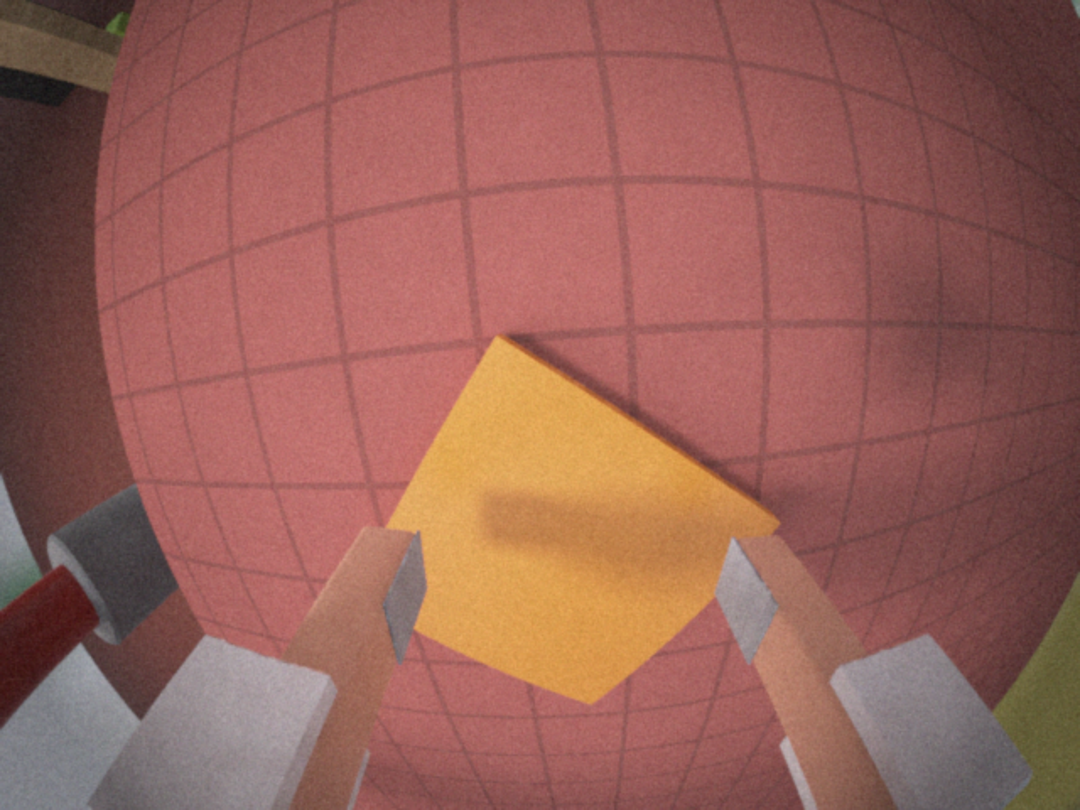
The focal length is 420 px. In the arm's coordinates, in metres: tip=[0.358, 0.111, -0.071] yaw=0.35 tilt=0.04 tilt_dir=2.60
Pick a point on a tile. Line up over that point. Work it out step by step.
Tile: at (564, 529)
Spot straight below the gripper: (574, 516)
Offset right in the picture ≈ -0.003 m
Offset up in the picture ≈ -0.004 m
Picture right, in the arm's axes = (cos(yaw), sin(yaw)) = (cos(0.35), sin(0.35)) = (0.939, 0.343)
Picture up, in the arm's axes = (-sin(yaw), cos(yaw)) = (-0.343, 0.939)
Move = offset right × picture right + offset up × picture up = -0.003 × (0.939, 0.343) + (-0.004) × (-0.343, 0.939) = (-0.001, -0.005) m
New position = tip + move = (0.358, 0.111) + (-0.001, -0.005) = (0.357, 0.106) m
Distance to move = √((-0.001)² + (-0.005)²) = 0.005 m
Lined up before moving (within 0.02 m)? 0.005 < 0.02, so yes
